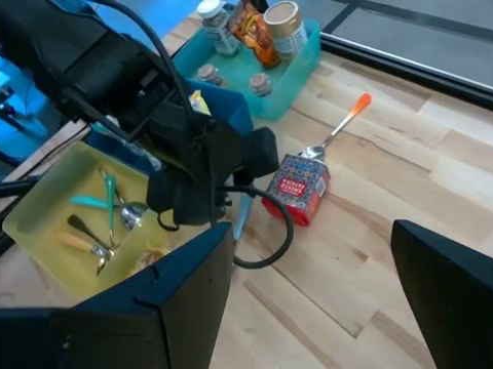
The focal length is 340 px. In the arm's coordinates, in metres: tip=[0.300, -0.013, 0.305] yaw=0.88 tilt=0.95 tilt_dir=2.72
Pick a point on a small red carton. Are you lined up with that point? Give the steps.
Small red carton: pixel (302, 177)
Going straight down, the gripper lands at: (396, 338)
Error right in the image ~ -0.087 m
Error up in the image ~ 0.195 m
Image right, in the arm's axes = (cos(yaw), sin(yaw)) = (cos(0.88), sin(0.88)) = (0.637, 0.771)
Image up, in the arm's axes = (-sin(yaw), cos(yaw)) = (-0.771, 0.637)
Move = error right * image right + error up * image up = -0.087 * (0.637, 0.771) + 0.195 * (-0.771, 0.637) = (-0.206, 0.057) m
Goal = tip + move = (0.300, -0.013) + (-0.206, 0.057) = (0.094, 0.044) m
Length of the move = sqrt((-0.206)**2 + 0.057**2) = 0.214 m
Lined up (within 0.02 m)? 0.214 >= 0.02, so no
